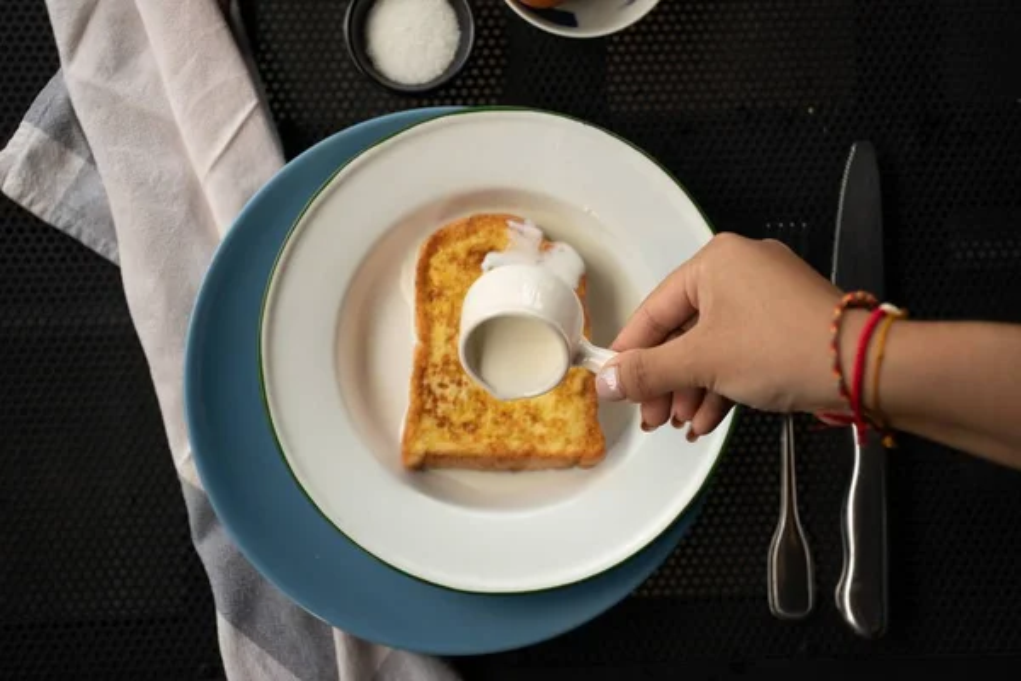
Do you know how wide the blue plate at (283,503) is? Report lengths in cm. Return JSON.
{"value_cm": 22.5}

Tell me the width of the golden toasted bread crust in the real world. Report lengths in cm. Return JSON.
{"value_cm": 9.6}

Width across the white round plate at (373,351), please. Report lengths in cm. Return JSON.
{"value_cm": 22.4}

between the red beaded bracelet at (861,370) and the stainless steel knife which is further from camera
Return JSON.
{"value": "stainless steel knife"}

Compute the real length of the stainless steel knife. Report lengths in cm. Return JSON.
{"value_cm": 23.9}

